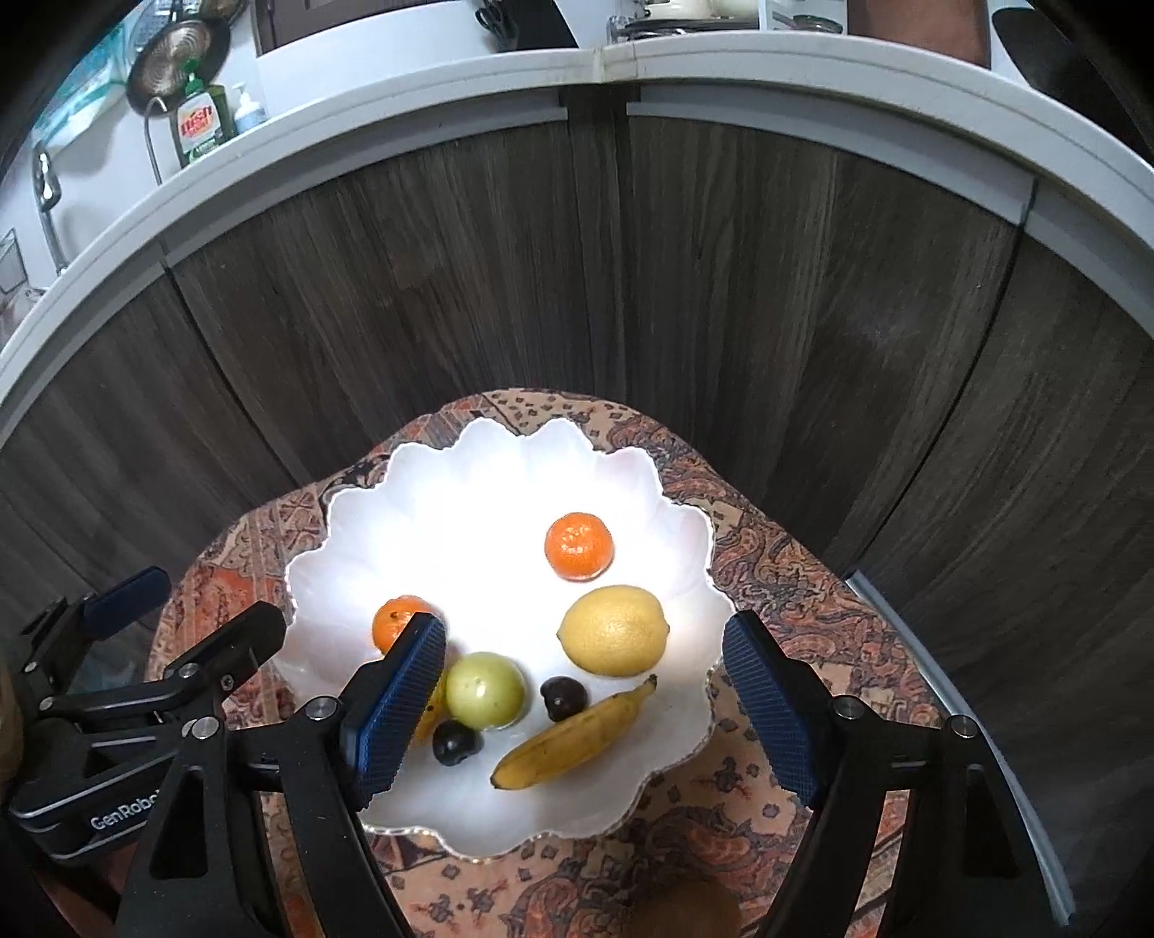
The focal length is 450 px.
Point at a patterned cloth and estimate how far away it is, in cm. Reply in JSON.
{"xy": [719, 815], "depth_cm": 20.4}
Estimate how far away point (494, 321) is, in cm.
45.0
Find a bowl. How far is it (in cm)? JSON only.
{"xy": [451, 529], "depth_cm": 32.8}
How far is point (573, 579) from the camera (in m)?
0.299
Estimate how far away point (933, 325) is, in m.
0.183
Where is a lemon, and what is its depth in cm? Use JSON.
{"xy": [614, 630], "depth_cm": 23.1}
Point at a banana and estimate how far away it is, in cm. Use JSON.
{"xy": [586, 734], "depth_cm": 20.9}
